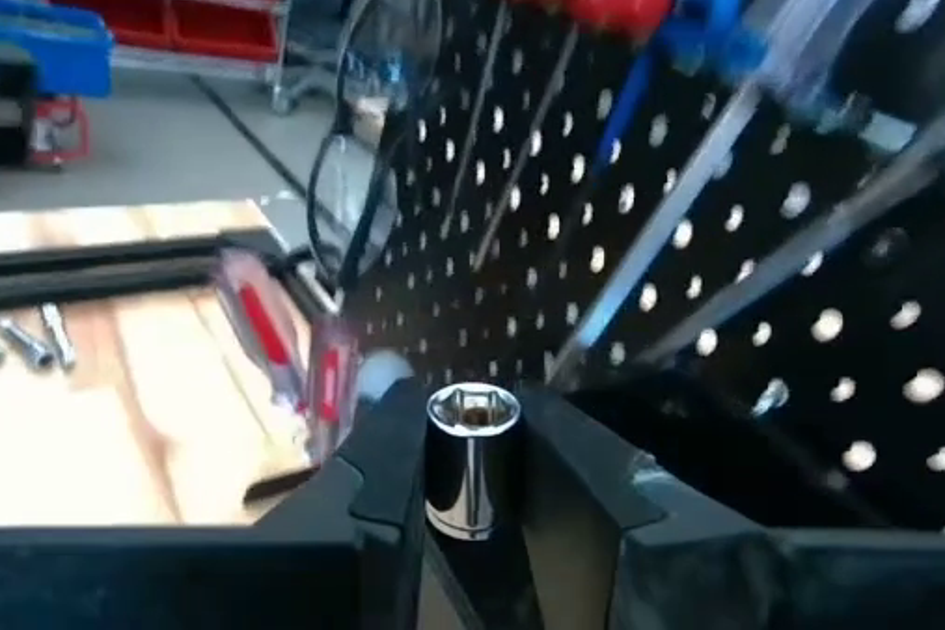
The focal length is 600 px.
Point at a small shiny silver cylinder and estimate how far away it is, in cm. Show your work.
Position in the image: (474, 409)
Edge pixels: (470, 539), (474, 383)
Apparent span = √((474 − 470)² + (539 − 383)²) = 156 px
Physical span ≈ 2.4 cm
Distance = focal length × physical span / apparent span = 600 × 2.4 / 156 = 9.2 cm
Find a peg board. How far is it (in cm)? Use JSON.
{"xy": [478, 325], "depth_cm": 28.9}
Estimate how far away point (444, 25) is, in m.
0.29
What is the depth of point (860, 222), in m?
0.15
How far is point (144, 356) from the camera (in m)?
0.53
